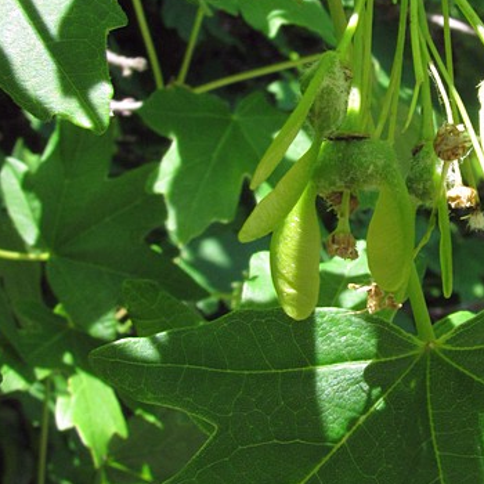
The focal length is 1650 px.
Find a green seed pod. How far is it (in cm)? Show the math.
Pixel: (298, 259)
Opposite edges: (293, 320), (309, 184)
Size in the image = sqrt((309 - 293)**2 + (320 - 184)**2) = 137 px
Physical size ~ 2.0 cm
Depth = focal length * physical size / size in the image = 1650 * 2.0 / 137 = 24.1 cm
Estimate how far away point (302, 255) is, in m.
0.239
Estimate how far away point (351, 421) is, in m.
0.268
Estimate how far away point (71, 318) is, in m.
0.399
